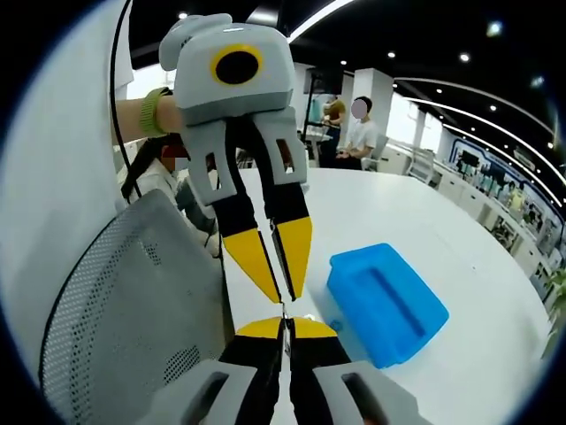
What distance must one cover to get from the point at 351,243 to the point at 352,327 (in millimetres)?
187

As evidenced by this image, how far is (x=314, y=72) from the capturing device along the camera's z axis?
4.735ft

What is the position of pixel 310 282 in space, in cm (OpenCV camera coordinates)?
(3.8, 8.4, 27.3)

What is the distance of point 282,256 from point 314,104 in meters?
2.039

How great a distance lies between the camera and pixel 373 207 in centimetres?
51.4

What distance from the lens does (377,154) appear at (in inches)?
75.50

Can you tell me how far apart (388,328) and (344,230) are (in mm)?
237

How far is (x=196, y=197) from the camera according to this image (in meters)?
0.102

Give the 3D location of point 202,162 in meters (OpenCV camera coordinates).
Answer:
(-0.052, -0.041, 0.103)

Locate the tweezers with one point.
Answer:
(285,311)

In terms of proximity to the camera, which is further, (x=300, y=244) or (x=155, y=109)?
(x=155, y=109)

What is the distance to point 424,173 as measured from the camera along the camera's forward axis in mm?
2228

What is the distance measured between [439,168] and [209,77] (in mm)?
3229

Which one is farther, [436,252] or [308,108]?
[308,108]

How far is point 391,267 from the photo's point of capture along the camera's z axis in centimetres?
26.6

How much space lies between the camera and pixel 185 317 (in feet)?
0.562

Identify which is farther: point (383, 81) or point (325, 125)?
point (383, 81)

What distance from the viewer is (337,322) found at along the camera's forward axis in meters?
0.217
